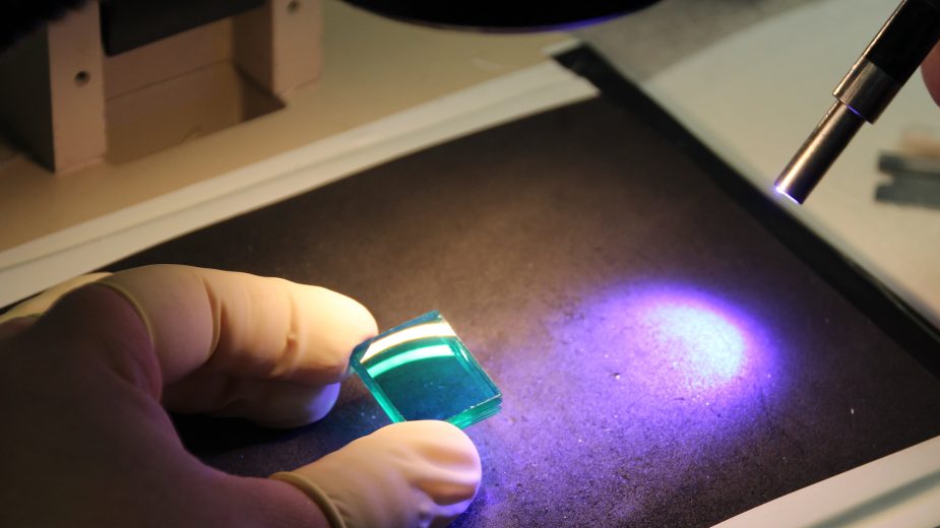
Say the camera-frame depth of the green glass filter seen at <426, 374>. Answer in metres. approx. 0.389m
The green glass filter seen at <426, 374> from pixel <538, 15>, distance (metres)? approx. 0.120m
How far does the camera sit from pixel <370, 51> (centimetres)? approx. 51.3cm
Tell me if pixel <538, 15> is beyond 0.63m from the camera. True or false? false
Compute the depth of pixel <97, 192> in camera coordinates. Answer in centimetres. approx. 44.8cm
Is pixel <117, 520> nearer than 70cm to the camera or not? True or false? true
